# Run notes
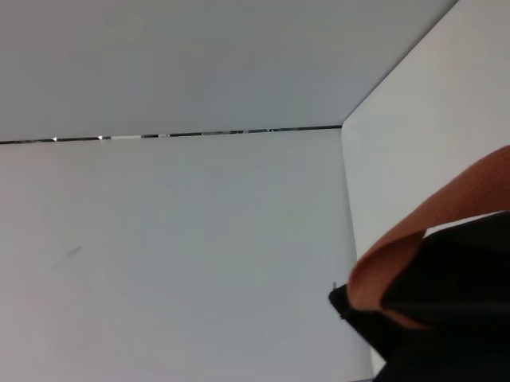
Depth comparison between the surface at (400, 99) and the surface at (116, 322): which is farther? The surface at (116, 322)
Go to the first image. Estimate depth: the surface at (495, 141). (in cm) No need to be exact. 44 centimetres
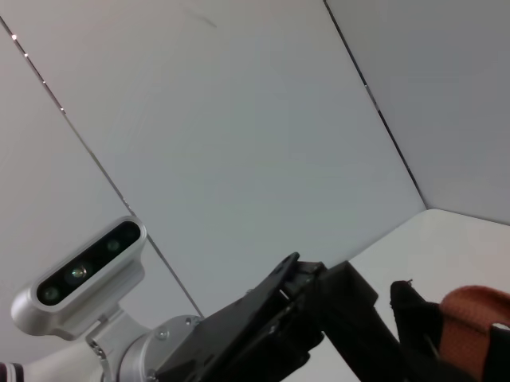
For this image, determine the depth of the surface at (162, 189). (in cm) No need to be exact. 74 centimetres
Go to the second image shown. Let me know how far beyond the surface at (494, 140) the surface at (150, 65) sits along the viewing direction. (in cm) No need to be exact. 11 centimetres
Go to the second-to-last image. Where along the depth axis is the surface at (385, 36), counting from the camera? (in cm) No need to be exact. 56 centimetres
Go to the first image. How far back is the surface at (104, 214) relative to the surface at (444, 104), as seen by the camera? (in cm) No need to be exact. 24 centimetres
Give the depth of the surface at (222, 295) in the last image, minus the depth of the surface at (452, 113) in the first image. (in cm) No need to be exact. 28 centimetres
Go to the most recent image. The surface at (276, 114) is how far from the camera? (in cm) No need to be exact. 77 centimetres
